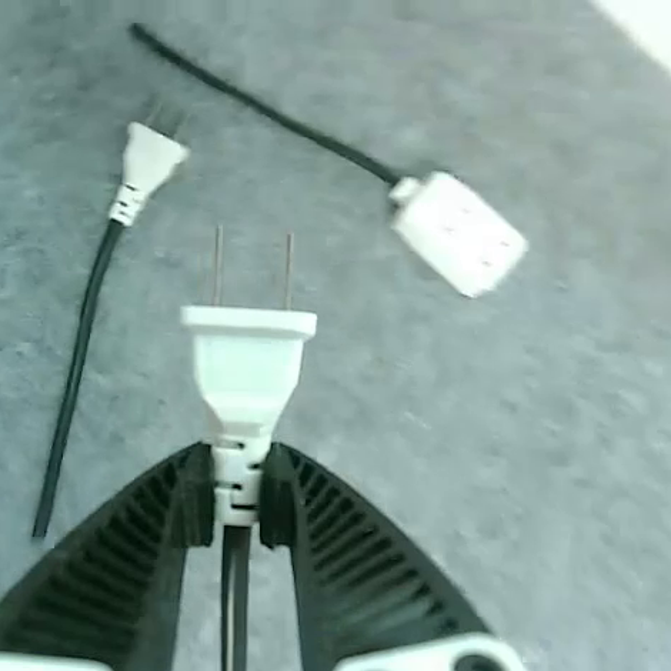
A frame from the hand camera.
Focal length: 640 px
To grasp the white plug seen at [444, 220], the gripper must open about 0.034 m.
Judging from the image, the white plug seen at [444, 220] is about 0.061 m long.
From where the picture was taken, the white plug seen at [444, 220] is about 0.279 m away.
